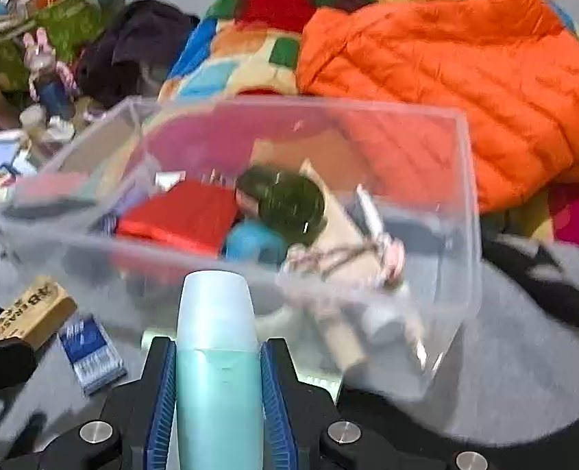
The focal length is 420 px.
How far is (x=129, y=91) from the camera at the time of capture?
3.107ft

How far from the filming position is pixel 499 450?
0.536 feet

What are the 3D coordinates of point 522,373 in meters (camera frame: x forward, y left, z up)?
(0.188, -0.124, -0.069)

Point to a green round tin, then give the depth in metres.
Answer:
(280, 201), 0.234 metres

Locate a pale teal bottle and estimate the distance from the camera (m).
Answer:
[218, 396], 0.107 m

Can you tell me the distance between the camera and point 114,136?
301 mm

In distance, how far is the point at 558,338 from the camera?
194mm

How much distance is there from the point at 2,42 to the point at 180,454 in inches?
76.48

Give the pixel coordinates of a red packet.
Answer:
[181,218]

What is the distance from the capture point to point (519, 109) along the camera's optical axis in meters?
0.39

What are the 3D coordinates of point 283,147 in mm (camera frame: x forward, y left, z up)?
(293, 3, 61)

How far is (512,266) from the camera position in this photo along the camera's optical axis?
8.92 inches

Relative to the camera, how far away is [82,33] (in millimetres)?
1473

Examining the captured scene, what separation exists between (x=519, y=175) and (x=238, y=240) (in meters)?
0.31

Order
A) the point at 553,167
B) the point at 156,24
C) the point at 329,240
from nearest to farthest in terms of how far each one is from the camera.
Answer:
the point at 329,240 < the point at 553,167 < the point at 156,24

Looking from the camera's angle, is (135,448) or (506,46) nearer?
(135,448)

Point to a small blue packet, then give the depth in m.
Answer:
(91,351), 0.212 m

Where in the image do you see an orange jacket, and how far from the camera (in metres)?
(462,81), 0.434 metres

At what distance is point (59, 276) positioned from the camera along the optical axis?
214 millimetres

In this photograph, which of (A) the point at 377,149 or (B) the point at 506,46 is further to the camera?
(B) the point at 506,46

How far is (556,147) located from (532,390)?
11.74 inches

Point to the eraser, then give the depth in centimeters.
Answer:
(31, 318), 13.7 centimeters

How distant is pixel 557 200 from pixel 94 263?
486mm
